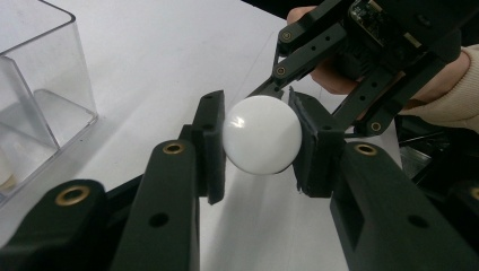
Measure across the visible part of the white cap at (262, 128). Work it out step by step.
Physical span ≈ 3.0 cm
Edges: (262, 95), (262, 174)
Span in pixels = 174 - 95 = 79 px
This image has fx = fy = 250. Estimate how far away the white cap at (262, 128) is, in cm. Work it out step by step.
Distance from the camera = focal length * physical span / span in pixels = 250 * 3.0 / 79 = 9.5 cm
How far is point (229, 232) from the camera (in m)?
0.176
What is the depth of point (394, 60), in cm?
14.3
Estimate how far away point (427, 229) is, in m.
0.051
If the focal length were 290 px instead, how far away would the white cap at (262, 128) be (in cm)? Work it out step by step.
Distance from the camera = focal length * physical span / span in pixels = 290 * 3.0 / 79 = 11.0 cm
